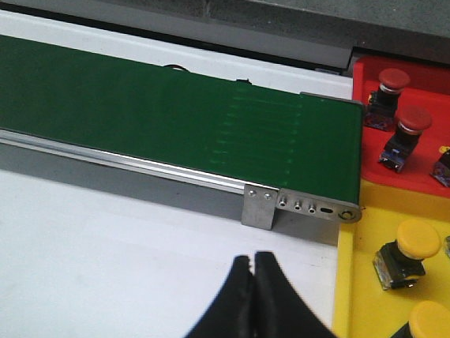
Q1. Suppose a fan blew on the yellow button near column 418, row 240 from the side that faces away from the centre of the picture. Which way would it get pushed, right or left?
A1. Left.

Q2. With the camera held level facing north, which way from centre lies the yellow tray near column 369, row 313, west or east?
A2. East.

